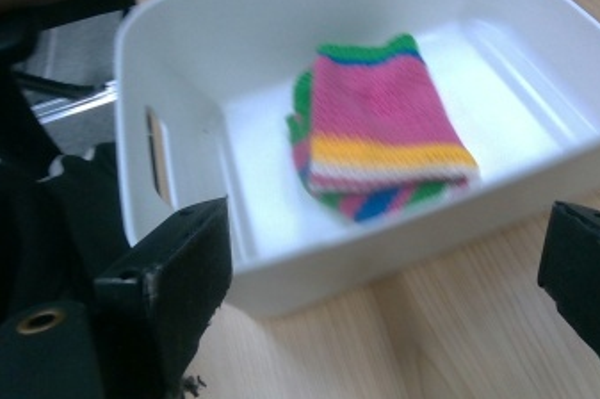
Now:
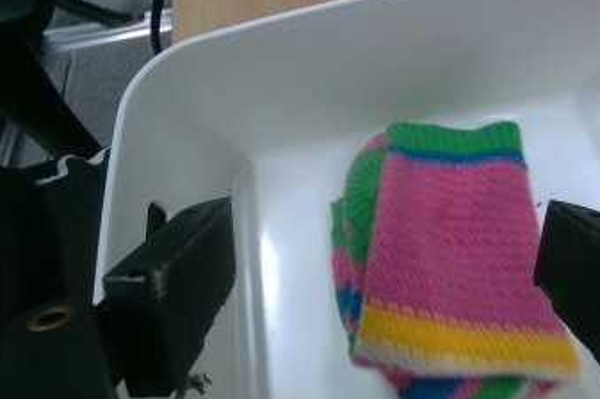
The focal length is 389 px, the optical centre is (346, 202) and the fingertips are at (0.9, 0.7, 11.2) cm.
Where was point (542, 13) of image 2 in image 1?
out of view
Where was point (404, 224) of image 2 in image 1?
[336, 93]
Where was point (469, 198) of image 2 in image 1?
[383, 83]
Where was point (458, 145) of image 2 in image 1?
[371, 53]
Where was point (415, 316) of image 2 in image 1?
[350, 140]
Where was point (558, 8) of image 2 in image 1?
out of view
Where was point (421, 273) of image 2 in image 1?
[352, 117]
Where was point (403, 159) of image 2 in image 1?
[330, 62]
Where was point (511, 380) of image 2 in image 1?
[436, 184]
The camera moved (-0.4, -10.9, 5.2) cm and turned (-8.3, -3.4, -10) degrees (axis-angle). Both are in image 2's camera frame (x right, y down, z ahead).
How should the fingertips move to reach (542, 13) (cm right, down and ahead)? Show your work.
Match in image 1: out of view, so can't triangulate
Depth ≈ 19.5 cm
Right of the camera = (x - centre x) · depth / focal length = (542 - 346) · 19.5 / 389 = 9.8 cm
Down from the camera = (y - centre y) · depth / focal length = (13 - 202) · 19.5 / 389 = -9.5 cm
Offset = (right, down, depth) - fingertips = (9.8, -9.5, 19.5) - (0.9, 0.7, 11.2) = (8.9, -10.2, 8.3) cm
Would the fingertips close on that exact spot? no
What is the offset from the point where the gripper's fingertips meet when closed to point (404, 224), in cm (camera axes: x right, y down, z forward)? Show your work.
Match in image 1: (336, 93)
Lens distortion: small
Corrected for the turn = (336, 93) rotated by (8.3, 3.4, 10) degrees = (384, 31)
Disparity in y = 31 - 224 = -193 px
Pixels from centre = 31 - 202 = -171 px
Depth = (focal length · move down - pixels from centre · move ahead) / disparity = (389 · (-10.9) - (-171) · 5.2) / (-193) = (-4240.1 - (-889.2)) / (-193) = -3350.9 / (-193) = 17.4 cm
Right of the camera = (x - centre x) · depth / focal length = (404 - 346) · 17.4 / 389 = 2.6 cm
Down from the camera = (y - centre y) · depth / focal length = (224 - 202) · 17.4 / 389 = 1.0 cm
Offset = (right, down, depth) - fingertips = (2.6, 1.0, 17.4) - (0.9, 0.7, 11.2) = (1.7, 0.3, 6.2) cm
Would the fingertips close on that exact spot? no
